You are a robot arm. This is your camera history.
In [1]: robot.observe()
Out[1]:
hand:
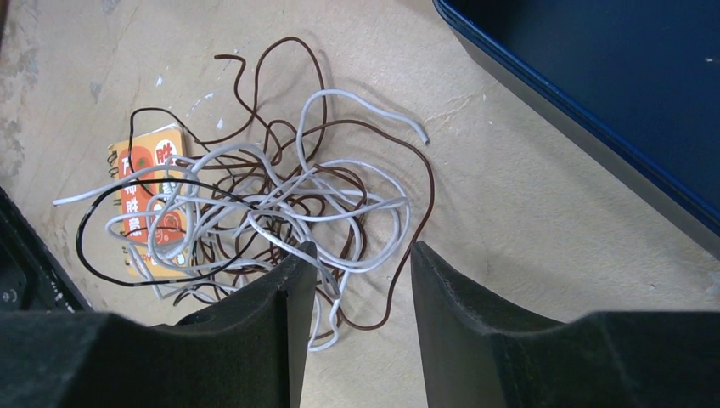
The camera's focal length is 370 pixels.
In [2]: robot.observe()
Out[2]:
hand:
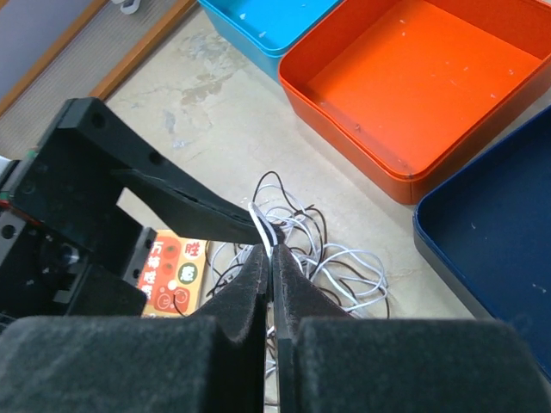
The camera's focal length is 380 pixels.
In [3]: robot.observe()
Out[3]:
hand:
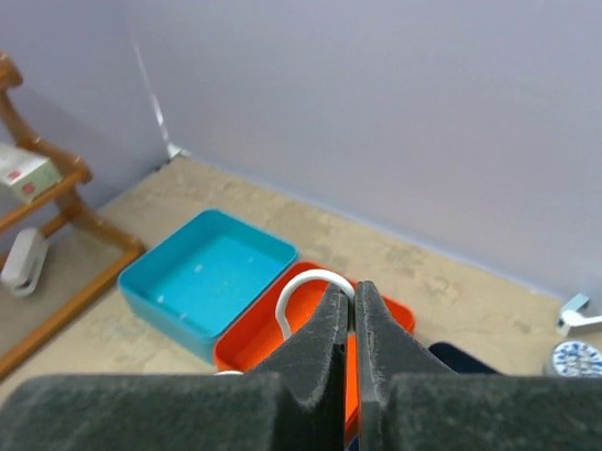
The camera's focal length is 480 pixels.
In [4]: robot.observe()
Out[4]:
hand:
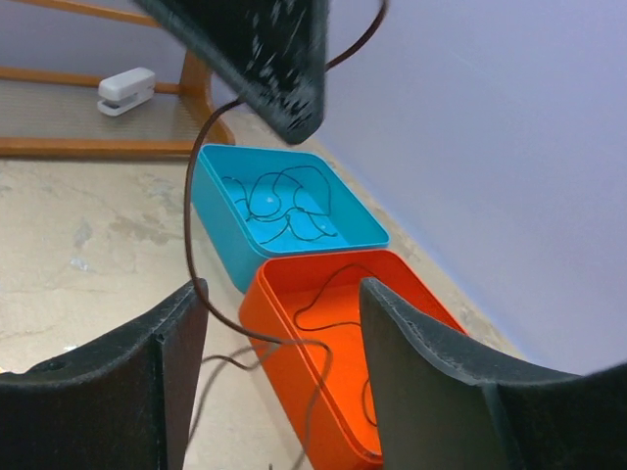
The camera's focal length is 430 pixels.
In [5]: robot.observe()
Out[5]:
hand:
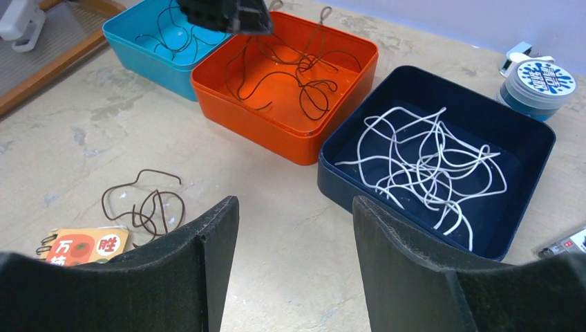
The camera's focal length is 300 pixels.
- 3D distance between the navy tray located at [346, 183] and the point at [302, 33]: 27.2 cm.
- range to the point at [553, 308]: 3.7 cm.
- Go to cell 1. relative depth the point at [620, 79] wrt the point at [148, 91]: -13.3 cm.
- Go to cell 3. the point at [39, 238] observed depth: 76.5 cm.
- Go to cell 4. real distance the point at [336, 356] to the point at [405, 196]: 33.6 cm.
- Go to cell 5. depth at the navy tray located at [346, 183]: 28.4 cm.
